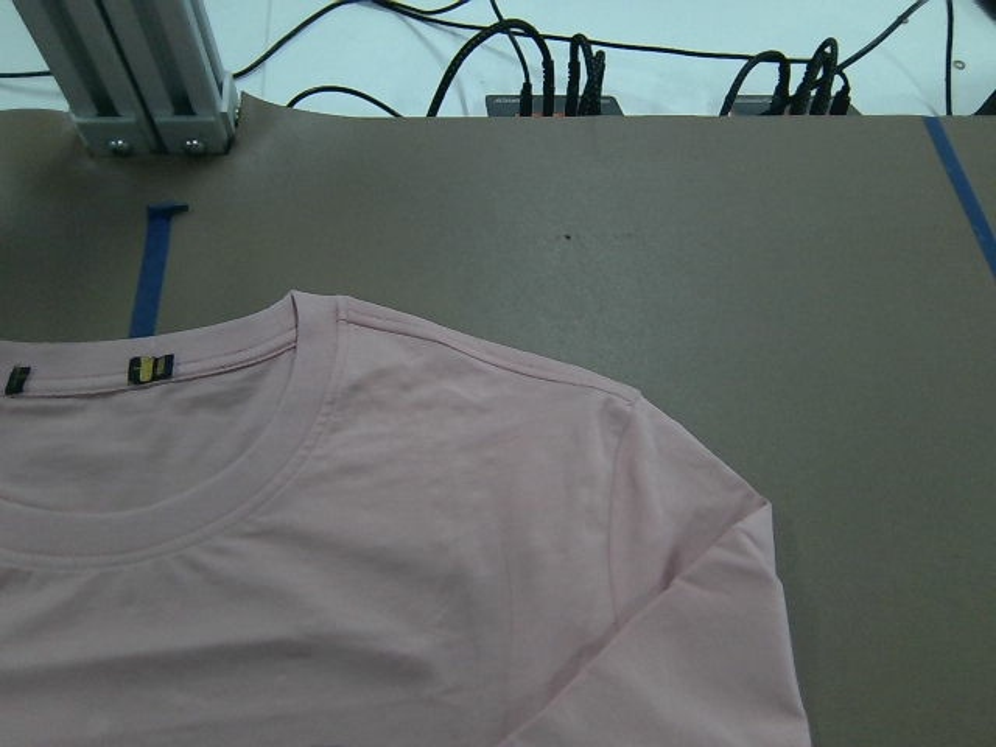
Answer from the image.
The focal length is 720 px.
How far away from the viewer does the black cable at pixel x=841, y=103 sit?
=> 48.5 cm.
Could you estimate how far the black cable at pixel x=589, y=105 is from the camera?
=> 46.7 cm.
